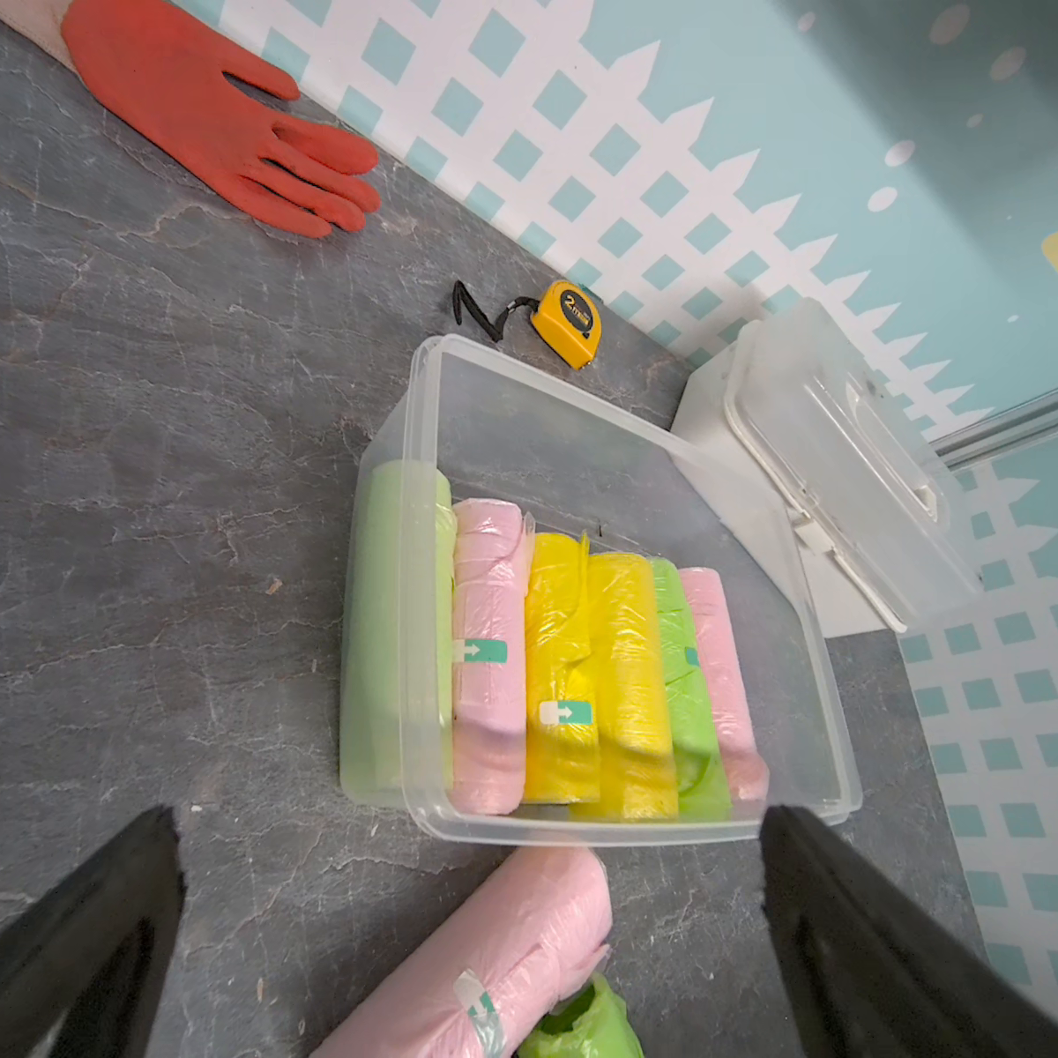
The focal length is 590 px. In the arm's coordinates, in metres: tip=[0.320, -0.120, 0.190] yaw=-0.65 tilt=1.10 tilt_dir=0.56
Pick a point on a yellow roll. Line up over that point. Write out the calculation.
Yellow roll: pixel (558, 614)
Where the gripper would land: (195, 861)
Gap right in the image ≈ 0.144 m
Gap up in the image ≈ 0.106 m
Image right, in the arm's axes = (cos(yaw), sin(yaw)) = (cos(-0.65), sin(-0.65)) = (0.796, -0.605)
Image up, in the arm's axes = (-sin(yaw), cos(yaw)) = (0.605, 0.796)
Move = gap right · image right + gap up · image up = 0.144 · (0.796, -0.605) + 0.106 · (0.605, 0.796) = (0.179, -0.003) m
Target = tip + move = (0.320, -0.120) + (0.179, -0.003) = (0.499, -0.123) m
Distance to move = √(0.179² + (-0.003)²) = 0.179 m
Lined up before moving (within 0.02 m)? 0.179 ≥ 0.02, so no
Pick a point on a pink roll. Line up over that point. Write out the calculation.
Pink roll: pixel (717, 651)
Where the gripper would land: (195, 861)
Gap right in the image ≈ 0.290 m
Gap up in the image ≈ 0.114 m
Image right, in the arm's axes = (cos(yaw), sin(yaw)) = (cos(-0.65), sin(-0.65)) = (0.796, -0.605)
Image up, in the arm's axes = (-sin(yaw), cos(yaw)) = (0.605, 0.796)
Move = gap right · image right + gap up · image up = 0.290 · (0.796, -0.605) + 0.114 · (0.605, 0.796) = (0.300, -0.085) m
Target = tip + move = (0.320, -0.120) + (0.300, -0.085) = (0.620, -0.205) m
Distance to move = √(0.300² + (-0.085)²) = 0.312 m
Lined up before moving (within 0.02 m)? 0.312 ≥ 0.02, so no
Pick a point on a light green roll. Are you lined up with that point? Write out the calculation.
Light green roll: pixel (705, 795)
Where the gripper would land: (195, 861)
Gap right in the image ≈ 0.248 m
Gap up in the image ≈ 0.031 m
Image right, in the arm's axes = (cos(yaw), sin(yaw)) = (cos(-0.65), sin(-0.65)) = (0.796, -0.605)
Image up, in the arm's axes = (-sin(yaw), cos(yaw)) = (0.605, 0.796)
Move = gap right · image right + gap up · image up = 0.248 · (0.796, -0.605) + 0.031 · (0.605, 0.796) = (0.216, -0.125) m
Target = tip + move = (0.320, -0.120) + (0.216, -0.125) = (0.536, -0.245) m
Distance to move = √(0.216² + (-0.125)²) = 0.250 m
Lined up (within 0.02 m)? 0.250 ≥ 0.02, so no
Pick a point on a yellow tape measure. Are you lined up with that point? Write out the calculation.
Yellow tape measure: pixel (564, 314)
Where the gripper would land: (195, 861)
Gap right in the image ≈ 0.192 m
Gap up in the image ≈ 0.353 m
Image right, in the arm's axes = (cos(yaw), sin(yaw)) = (cos(-0.65), sin(-0.65)) = (0.796, -0.605)
Image up, in the arm's axes = (-sin(yaw), cos(yaw)) = (0.605, 0.796)
Move = gap right · image right + gap up · image up = 0.192 · (0.796, -0.605) + 0.353 · (0.605, 0.796) = (0.366, 0.165) m
Target = tip + move = (0.320, -0.120) + (0.366, 0.165) = (0.686, 0.045) m
Distance to move = √(0.366² + 0.165²) = 0.401 m
Lined up (within 0.02 m)? 0.401 ≥ 0.02, so no
